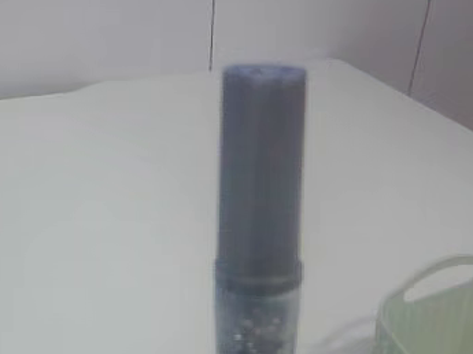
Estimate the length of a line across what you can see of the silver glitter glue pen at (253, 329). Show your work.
Physical size ≈ 1.3 cm
Endpoints: (215, 329), (296, 331)
Apparent size = √((296 − 215)² + (331 − 329)²) = 81 px
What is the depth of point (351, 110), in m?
0.907
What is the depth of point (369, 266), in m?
0.607
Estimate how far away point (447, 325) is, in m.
0.465
